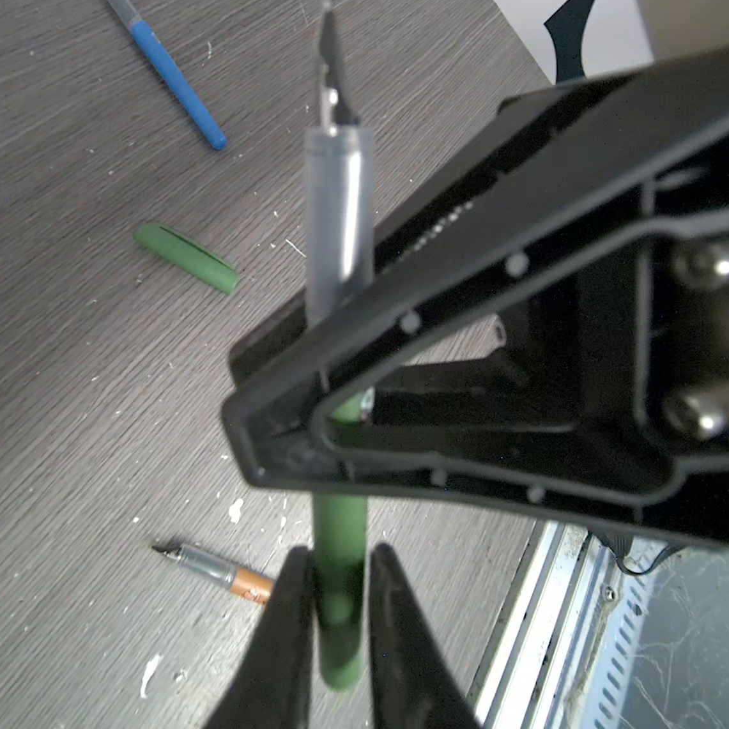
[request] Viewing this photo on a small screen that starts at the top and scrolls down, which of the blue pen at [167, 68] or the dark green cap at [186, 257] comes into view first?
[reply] the blue pen
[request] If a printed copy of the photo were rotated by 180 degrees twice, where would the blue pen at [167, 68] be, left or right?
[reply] left
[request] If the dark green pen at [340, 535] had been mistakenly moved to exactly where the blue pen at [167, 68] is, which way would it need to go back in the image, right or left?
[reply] right
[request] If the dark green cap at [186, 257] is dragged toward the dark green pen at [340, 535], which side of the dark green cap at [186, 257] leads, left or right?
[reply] right
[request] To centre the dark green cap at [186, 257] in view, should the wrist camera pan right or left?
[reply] left
